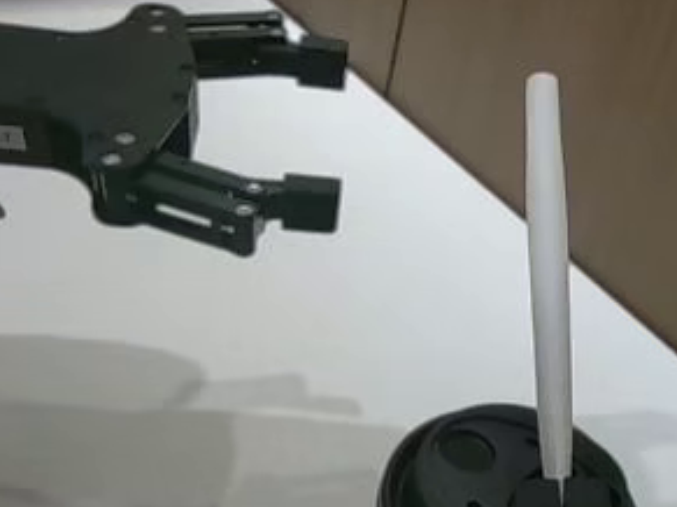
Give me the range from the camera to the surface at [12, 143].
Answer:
31.7 centimetres
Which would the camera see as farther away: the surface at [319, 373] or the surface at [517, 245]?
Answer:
The surface at [517, 245]
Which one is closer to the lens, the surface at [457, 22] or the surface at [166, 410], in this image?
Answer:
The surface at [166, 410]
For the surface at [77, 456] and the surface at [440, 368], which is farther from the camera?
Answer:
The surface at [440, 368]
